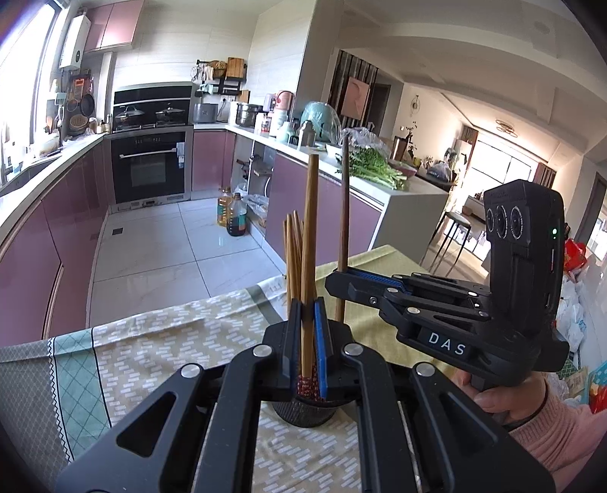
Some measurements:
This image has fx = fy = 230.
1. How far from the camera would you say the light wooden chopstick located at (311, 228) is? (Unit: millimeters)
112
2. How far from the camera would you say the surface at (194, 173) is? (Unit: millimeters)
2091
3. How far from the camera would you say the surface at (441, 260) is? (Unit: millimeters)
2598
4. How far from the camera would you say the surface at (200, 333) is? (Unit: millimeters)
288
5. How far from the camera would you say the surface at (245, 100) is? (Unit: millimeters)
2235
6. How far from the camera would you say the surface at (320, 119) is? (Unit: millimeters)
1529
